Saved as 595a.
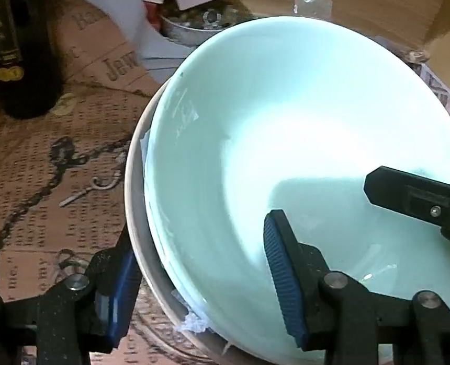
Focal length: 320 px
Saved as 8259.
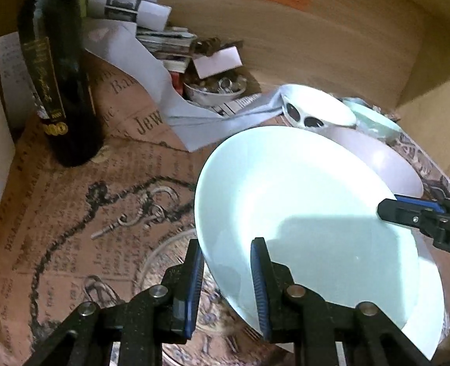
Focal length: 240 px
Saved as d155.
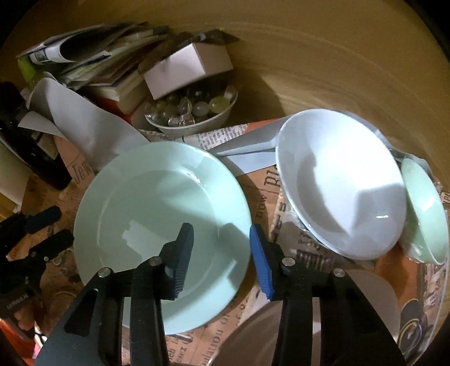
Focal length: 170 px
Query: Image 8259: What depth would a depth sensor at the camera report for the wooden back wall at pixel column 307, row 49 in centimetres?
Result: 39.7
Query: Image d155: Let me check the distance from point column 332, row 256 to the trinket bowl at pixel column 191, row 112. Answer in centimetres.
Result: 19.4
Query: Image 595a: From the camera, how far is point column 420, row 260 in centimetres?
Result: 13.6
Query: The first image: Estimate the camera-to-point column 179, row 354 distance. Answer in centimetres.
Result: 17.9
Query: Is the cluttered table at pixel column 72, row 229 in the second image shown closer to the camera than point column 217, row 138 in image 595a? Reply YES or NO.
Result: NO
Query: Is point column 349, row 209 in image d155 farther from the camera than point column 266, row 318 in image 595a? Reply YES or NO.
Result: YES
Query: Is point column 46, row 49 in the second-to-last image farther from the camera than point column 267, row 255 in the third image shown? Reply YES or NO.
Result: YES
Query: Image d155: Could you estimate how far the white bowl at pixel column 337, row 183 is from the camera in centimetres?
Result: 15.5
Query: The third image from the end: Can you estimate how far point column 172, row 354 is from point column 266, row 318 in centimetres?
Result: 10.0
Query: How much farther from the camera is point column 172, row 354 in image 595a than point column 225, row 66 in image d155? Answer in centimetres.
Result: 2.7
